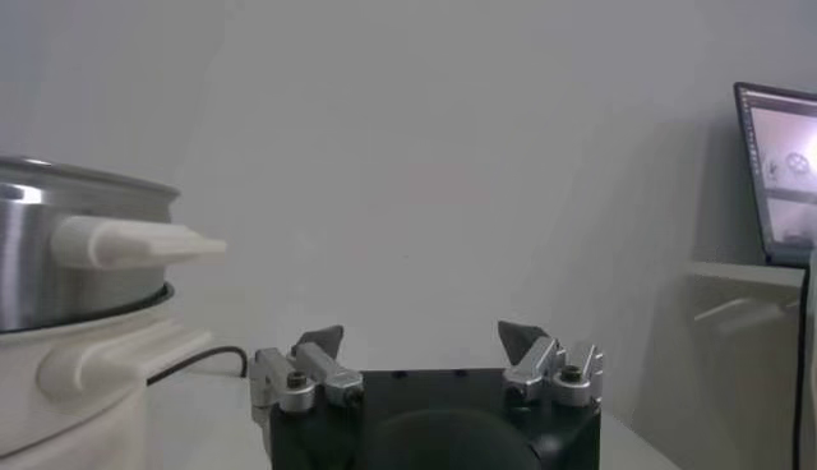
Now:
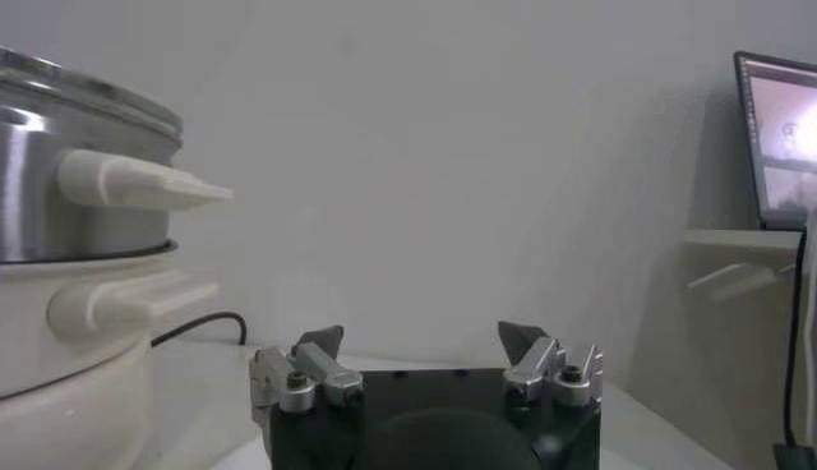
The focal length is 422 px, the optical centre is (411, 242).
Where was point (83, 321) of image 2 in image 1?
[71, 382]
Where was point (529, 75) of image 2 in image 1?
[528, 110]
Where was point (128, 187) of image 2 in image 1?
[118, 252]
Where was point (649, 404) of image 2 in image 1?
[656, 439]
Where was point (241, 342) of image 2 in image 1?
[243, 375]
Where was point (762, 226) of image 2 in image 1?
[767, 260]
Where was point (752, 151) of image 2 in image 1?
[755, 182]
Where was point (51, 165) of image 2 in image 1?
[45, 234]
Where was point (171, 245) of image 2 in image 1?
[167, 293]
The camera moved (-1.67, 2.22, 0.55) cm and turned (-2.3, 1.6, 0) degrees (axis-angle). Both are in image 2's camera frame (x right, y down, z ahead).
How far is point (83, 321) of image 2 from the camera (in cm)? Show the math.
Same point in image 1: (71, 382)
Lens distortion: small
With the camera's turn undone = (71, 382) rotated by (2.3, -1.6, 0) degrees = (56, 366)
Shift in y = 366 − 321 = 45 px
Pixels from centre = 366 − 242 = 124 px
Depth = (focal length × move down − pixels from centre × move ahead) / shift = (422 × 2.22 − 124 × 0.55) / 45 = (936.84 − 68.2) / 45 = 868.64 / 45 = 19.3 cm
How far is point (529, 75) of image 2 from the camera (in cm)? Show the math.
Same point in image 1: (528, 110)
Lens distortion: small
With the camera's turn undone = (528, 110) rotated by (2.3, -1.6, 0) degrees = (517, 92)
Shift in y = 92 − 75 = 17 px
Pixels from centre = 92 − 242 = -150 px
Depth = (focal length × move down − pixels from centre × move ahead) / shift = (422 × 2.22 − (-150) × 0.55) / 17 = (936.84 − (-82.5)) / 17 = 1019.34 / 17 = 60.0 cm
